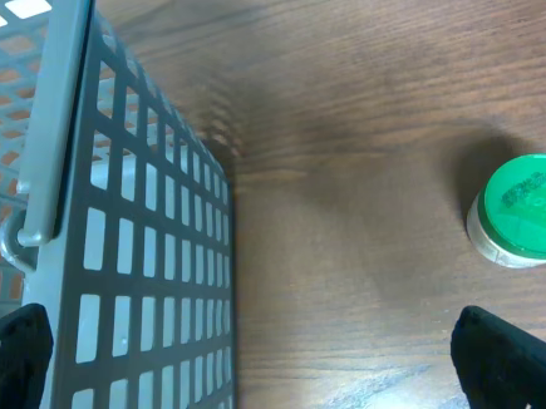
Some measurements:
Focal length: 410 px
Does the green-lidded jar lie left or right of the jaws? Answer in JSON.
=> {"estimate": "right"}
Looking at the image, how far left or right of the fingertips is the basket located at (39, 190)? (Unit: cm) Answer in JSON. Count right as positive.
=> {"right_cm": -6.7}
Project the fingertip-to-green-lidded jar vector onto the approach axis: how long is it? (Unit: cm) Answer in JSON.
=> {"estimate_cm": 14.8}
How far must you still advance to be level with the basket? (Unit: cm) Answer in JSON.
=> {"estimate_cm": 4.5}
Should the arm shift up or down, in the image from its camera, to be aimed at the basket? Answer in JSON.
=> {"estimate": "up"}
